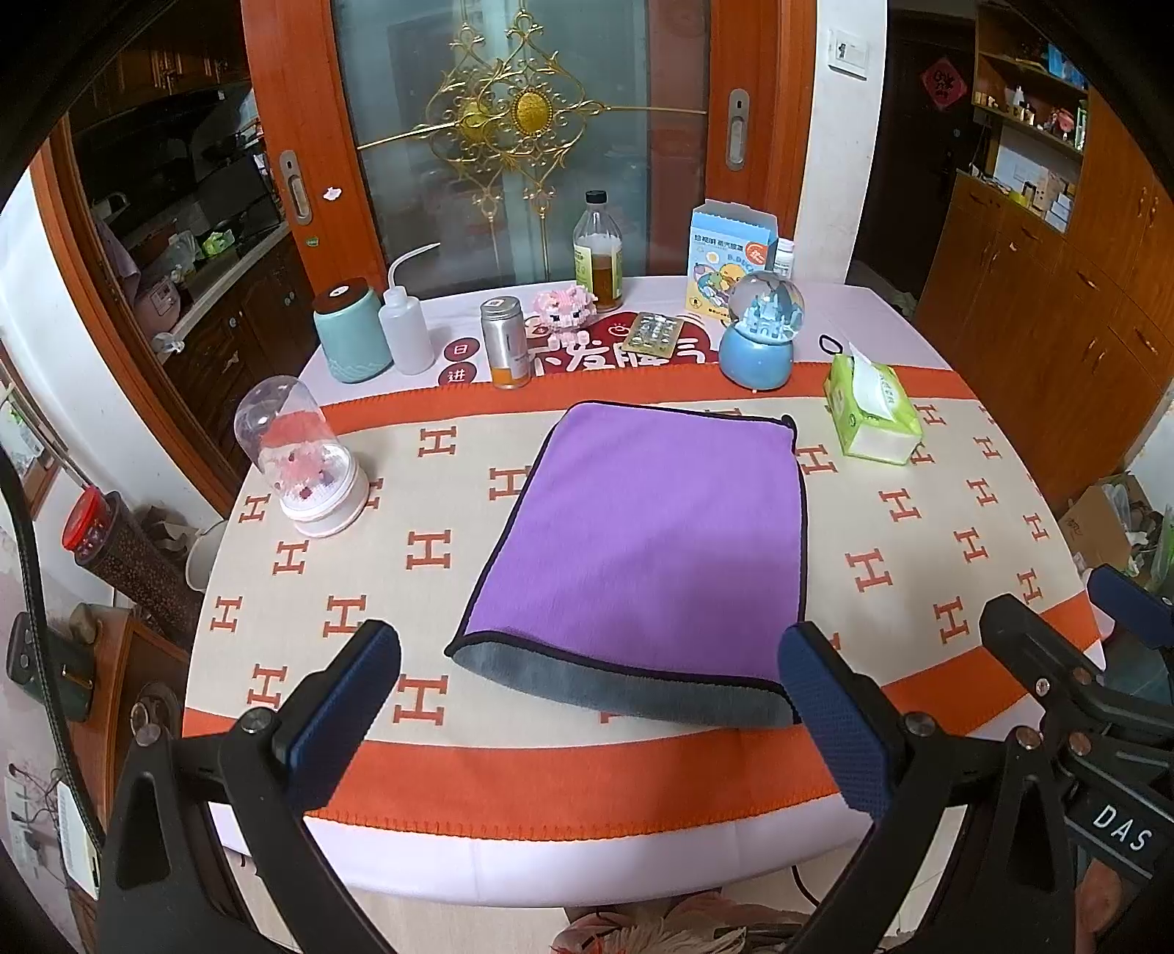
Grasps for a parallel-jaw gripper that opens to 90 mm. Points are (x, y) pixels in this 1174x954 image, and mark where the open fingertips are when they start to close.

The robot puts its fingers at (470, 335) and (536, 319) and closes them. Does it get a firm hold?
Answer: Yes

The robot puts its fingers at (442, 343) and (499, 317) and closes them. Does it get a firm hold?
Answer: No

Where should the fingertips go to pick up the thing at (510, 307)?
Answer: [[475, 332], [532, 321]]

